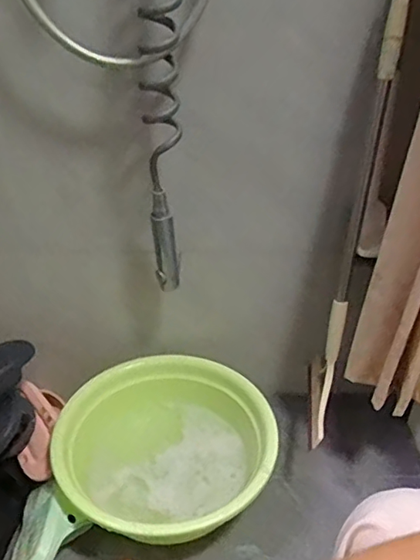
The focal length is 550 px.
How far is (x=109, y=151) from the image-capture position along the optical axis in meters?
0.860

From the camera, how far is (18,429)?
888mm

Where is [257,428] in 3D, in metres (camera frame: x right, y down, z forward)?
(0.083, 0.259, 0.942)

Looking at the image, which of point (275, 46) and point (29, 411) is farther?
point (29, 411)

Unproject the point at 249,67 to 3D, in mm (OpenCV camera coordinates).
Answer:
(56, -298, 822)

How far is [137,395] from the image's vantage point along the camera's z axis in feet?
3.386

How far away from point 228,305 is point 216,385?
15.0 cm

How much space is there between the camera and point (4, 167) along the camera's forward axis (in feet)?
2.937

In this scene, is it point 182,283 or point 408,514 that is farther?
point 182,283

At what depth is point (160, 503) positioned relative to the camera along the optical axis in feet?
2.928

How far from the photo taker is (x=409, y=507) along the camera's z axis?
0.427 m

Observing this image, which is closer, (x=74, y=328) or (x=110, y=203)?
(x=110, y=203)

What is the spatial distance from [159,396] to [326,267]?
39.3cm

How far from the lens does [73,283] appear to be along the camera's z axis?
1015mm

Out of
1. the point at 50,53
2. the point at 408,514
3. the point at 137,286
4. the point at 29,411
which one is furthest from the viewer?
the point at 137,286

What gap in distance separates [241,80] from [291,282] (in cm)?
35.2

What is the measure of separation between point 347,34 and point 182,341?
577 millimetres

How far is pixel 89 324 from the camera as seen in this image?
104.8 cm

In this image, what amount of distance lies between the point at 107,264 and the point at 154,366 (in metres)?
0.203

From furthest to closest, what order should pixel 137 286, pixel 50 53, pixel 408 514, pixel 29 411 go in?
pixel 137 286
pixel 29 411
pixel 50 53
pixel 408 514

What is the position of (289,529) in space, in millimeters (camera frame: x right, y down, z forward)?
(139, 433, 923)

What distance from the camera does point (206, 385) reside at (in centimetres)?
102.1

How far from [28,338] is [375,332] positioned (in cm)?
63.5
